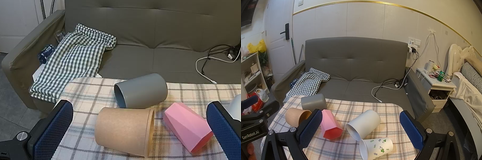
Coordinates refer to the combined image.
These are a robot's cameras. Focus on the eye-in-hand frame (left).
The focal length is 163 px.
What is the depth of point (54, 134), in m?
0.077
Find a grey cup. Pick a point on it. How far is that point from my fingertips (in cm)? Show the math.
Where the fingertips would meet: pixel (138, 98), depth ≈ 13.1 cm
Grey cup: pixel (141, 90), depth ≈ 31.9 cm
Ahead = object depth - fingertip depth = 31.9 - 13.1 = 18.8 cm
Right of the fingertips ≈ 0.5 cm
Down from the fingertips ≈ 3.5 cm
Total distance = √(ahead² + right² + down²) = √(18.8² + 0.5² + 3.5²) = 19.1 cm
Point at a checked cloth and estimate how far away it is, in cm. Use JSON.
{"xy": [74, 60], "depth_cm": 75.1}
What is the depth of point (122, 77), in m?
0.746
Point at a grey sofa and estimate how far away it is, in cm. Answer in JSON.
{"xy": [153, 23], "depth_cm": 93.1}
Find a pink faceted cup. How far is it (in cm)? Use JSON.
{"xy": [186, 127], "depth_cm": 25.6}
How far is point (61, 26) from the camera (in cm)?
97.5
